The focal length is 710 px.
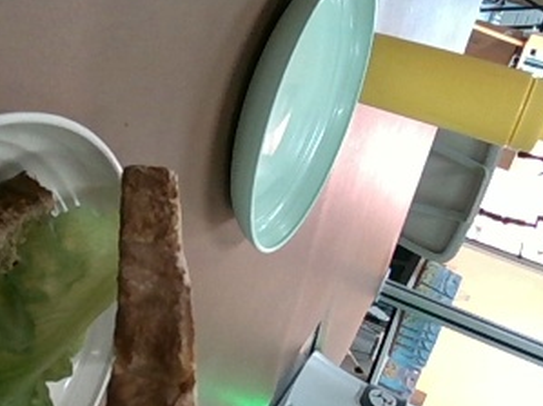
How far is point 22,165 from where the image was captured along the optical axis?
0.785 feet

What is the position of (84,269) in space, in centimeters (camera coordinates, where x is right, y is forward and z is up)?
(-6.6, 24.3, -2.3)

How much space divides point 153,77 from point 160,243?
17.5 centimetres

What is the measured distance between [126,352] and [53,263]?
110mm

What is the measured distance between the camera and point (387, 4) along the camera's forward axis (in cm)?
67.8

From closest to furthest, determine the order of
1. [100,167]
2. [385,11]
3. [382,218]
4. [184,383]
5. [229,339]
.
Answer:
[184,383]
[100,167]
[229,339]
[385,11]
[382,218]

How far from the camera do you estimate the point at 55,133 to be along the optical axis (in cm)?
22.5

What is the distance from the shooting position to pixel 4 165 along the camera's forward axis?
231 millimetres

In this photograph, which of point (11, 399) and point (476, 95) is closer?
point (11, 399)

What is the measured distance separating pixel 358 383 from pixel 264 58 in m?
0.625

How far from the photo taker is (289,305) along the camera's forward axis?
0.760m

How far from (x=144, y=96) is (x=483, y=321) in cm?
147.1

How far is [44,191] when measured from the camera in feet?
0.789

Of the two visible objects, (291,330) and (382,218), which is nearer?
(291,330)

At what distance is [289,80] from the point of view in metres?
0.484

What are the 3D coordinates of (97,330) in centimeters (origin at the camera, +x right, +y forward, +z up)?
(-7.8, 30.5, -5.7)

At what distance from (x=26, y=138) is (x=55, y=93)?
0.038 metres

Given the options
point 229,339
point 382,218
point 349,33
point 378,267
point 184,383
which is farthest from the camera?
point 378,267

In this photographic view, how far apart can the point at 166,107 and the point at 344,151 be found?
410 mm

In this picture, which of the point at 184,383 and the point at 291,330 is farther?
the point at 291,330

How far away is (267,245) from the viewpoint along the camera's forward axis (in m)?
0.494

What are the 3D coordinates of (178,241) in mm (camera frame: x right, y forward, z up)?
(-22, 164, -9)

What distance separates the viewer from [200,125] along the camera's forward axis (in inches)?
15.14
